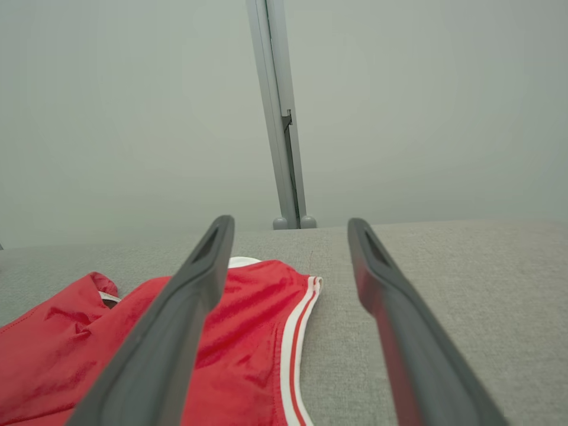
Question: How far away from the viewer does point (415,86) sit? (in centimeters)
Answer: 55.0cm

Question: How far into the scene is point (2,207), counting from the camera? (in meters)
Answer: 0.861m

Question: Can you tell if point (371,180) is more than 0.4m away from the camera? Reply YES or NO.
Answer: YES

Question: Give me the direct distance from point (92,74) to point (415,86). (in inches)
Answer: 27.3in

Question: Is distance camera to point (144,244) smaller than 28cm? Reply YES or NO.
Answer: NO

